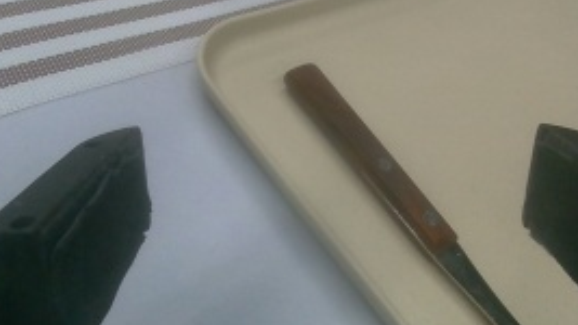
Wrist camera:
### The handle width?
0.6 inches

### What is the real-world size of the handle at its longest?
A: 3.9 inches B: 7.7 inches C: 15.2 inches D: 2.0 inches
A

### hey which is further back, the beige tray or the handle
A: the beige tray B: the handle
A

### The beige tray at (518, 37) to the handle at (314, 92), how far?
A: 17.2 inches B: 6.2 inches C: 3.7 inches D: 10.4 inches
B

